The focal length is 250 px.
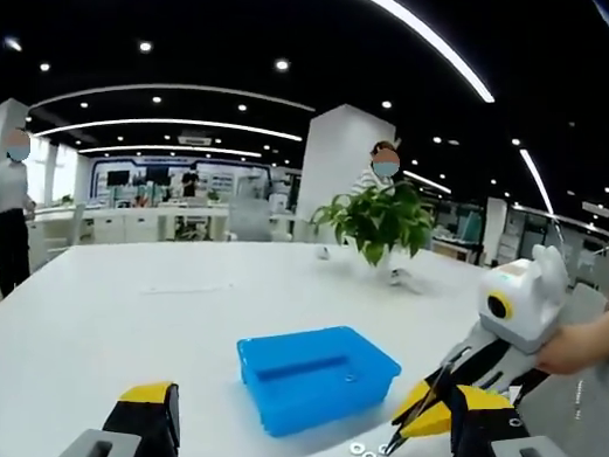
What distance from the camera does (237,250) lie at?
3.210ft

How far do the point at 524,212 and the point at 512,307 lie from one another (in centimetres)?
632.0

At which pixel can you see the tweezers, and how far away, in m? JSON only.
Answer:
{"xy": [415, 414], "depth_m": 0.149}

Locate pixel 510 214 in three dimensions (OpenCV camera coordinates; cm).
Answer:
(483.1, -57.8, 436.6)

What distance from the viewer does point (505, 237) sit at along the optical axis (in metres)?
4.398

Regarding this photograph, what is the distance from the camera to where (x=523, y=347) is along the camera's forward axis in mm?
122

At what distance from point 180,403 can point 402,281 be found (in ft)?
2.300

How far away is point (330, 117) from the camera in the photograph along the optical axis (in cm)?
346.2

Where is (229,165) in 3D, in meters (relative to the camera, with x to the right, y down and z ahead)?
(-1.615, -1.407, 5.082)

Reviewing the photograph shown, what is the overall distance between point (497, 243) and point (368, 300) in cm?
583.6

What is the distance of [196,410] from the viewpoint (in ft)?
0.634

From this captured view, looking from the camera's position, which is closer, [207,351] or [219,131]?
[207,351]

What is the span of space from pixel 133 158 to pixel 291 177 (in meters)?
3.711

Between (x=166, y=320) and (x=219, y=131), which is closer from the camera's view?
(x=166, y=320)

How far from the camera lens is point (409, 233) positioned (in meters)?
0.698

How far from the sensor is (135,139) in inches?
173.35

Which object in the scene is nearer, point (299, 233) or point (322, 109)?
point (299, 233)

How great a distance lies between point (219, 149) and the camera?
16.443 feet

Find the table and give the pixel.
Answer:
(106, 317)
